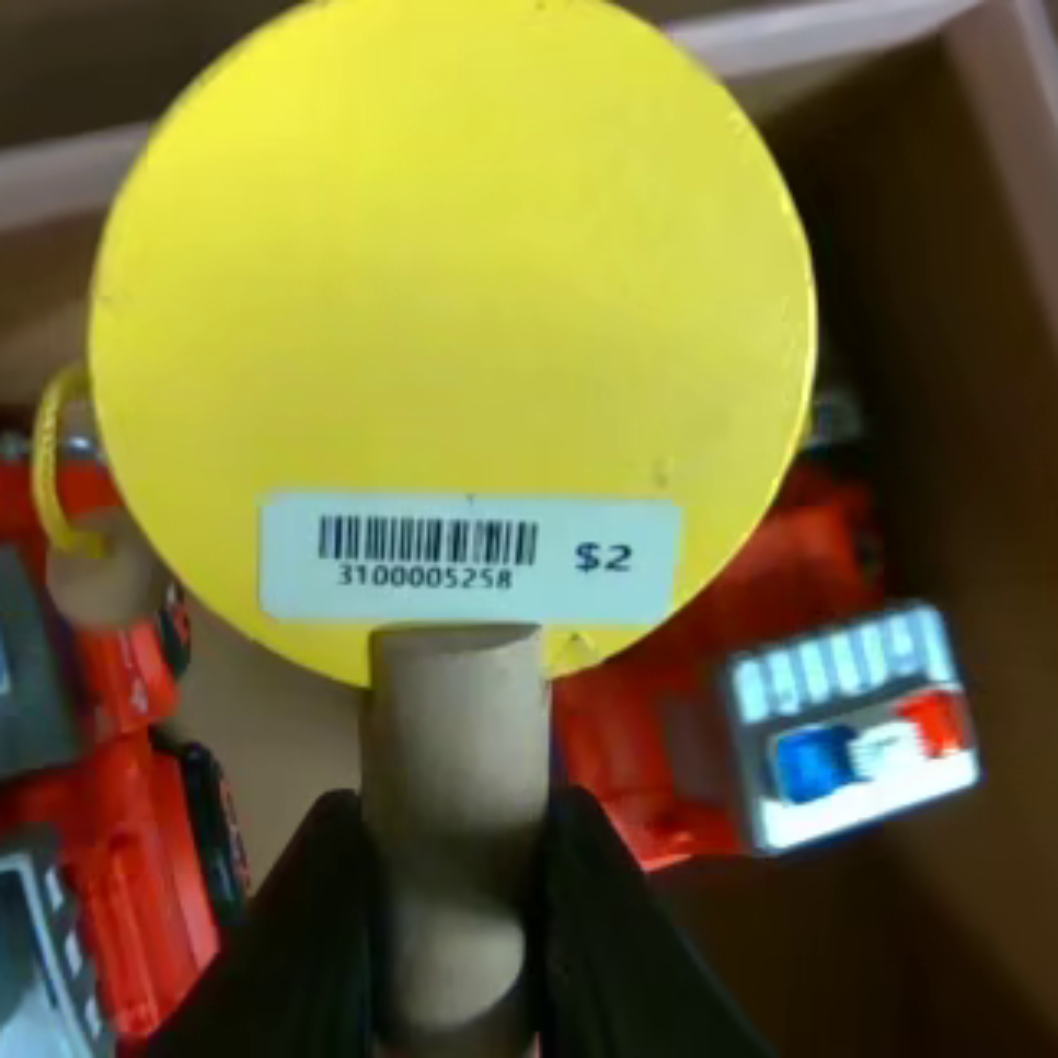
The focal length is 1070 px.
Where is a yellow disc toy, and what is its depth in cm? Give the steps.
Position in the image: (451, 290)
Edges: (193, 590), (706, 77)
Apparent size = sqrt((706 - 193)^2 + (590 - 77)^2) = 725 px
True size: about 4.8 cm
Distance from the camera = focal length * true size / apparent size = 1070 * 4.8 / 725 = 7.1 cm
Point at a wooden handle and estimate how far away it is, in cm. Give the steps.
Position in the image: (458, 694)
Edges: (379, 841), (533, 841)
Apparent size = 533 - 379 = 154 px
True size: about 1.1 cm
Distance from the camera = focal length * true size / apparent size = 1070 * 1.1 / 154 = 7.6 cm
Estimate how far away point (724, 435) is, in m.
0.074
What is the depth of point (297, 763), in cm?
20.0
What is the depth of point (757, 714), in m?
0.129
